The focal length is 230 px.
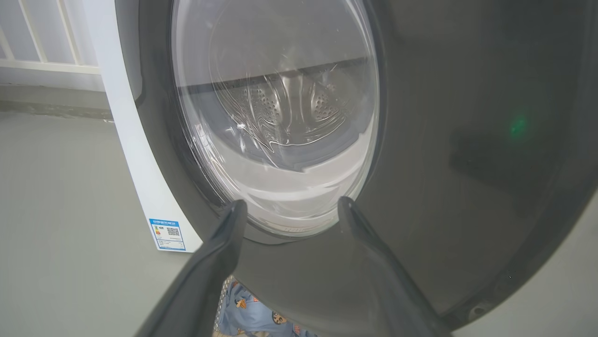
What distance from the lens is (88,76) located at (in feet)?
3.721

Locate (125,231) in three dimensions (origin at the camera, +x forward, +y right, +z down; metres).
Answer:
(0.621, -0.472, 0.178)

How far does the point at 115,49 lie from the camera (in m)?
0.325

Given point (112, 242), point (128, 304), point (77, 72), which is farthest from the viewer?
point (77, 72)

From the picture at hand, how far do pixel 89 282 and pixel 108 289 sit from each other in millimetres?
51

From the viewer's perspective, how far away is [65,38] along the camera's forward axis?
961mm

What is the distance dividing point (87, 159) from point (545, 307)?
61.56 inches

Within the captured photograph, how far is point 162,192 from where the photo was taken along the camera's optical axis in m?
0.470

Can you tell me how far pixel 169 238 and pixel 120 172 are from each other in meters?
0.475

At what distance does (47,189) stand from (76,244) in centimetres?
30.5

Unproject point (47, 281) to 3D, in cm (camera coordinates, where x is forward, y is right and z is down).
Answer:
(48.0, -55.4, 25.4)

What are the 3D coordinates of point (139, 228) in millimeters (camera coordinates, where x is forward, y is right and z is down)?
(637, -442, 173)

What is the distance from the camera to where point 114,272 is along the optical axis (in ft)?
1.719

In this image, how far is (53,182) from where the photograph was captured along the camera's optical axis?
2.418ft

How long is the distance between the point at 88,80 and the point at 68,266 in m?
1.077

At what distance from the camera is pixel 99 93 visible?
1194mm

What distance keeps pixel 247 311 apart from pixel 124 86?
437 millimetres

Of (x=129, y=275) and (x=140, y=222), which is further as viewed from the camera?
(x=140, y=222)

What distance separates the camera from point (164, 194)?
47.1 centimetres

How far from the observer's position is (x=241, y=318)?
422mm

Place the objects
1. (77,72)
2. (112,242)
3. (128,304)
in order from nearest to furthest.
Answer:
(128,304), (112,242), (77,72)

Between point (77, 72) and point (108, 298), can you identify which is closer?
point (108, 298)
